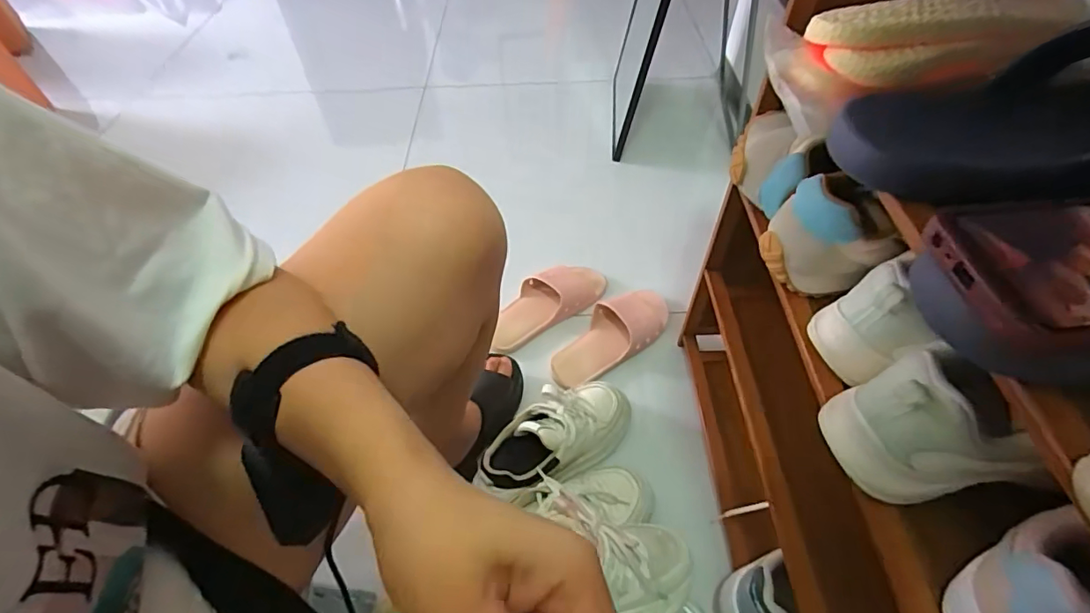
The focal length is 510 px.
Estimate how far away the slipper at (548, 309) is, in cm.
86.9
